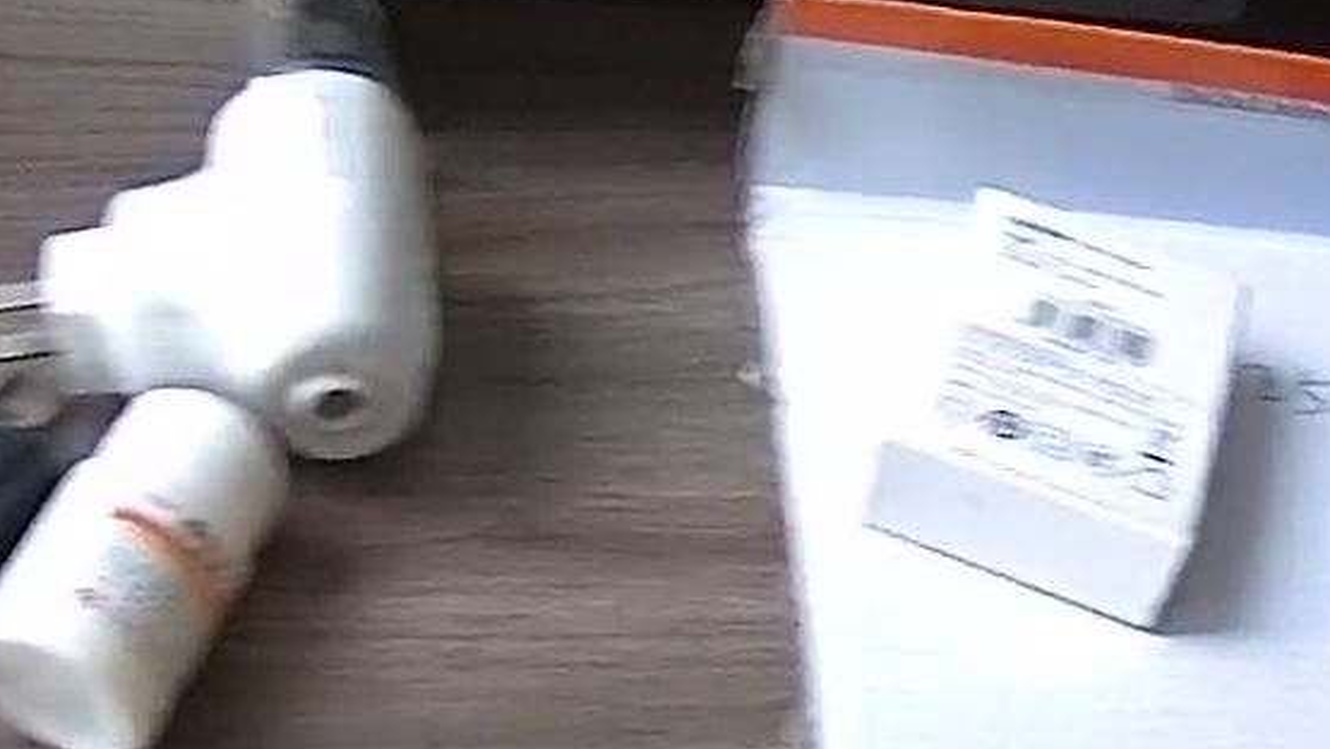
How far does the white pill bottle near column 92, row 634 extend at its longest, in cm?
6.4

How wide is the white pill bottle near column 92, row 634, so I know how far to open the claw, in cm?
3.3

